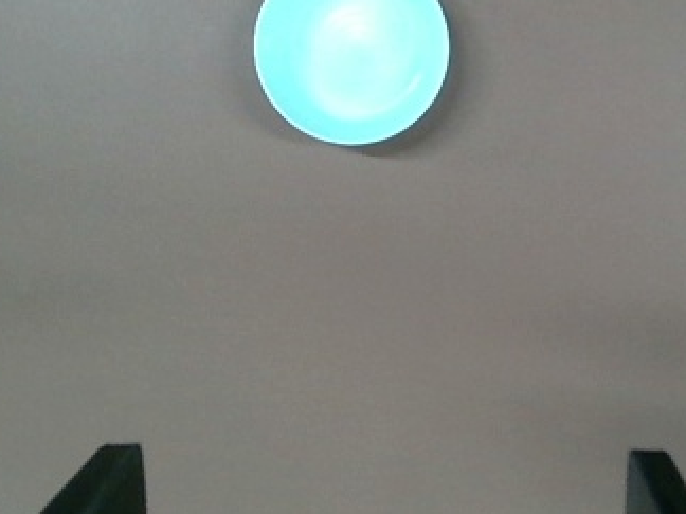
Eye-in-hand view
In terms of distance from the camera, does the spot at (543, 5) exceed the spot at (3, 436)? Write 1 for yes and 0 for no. 0
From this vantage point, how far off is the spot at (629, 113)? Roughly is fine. 518 mm.
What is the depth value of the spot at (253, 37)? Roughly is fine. 544 mm.
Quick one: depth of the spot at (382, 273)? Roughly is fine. 562 mm.
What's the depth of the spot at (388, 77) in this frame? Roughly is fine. 526 mm.
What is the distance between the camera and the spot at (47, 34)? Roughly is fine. 564 mm.
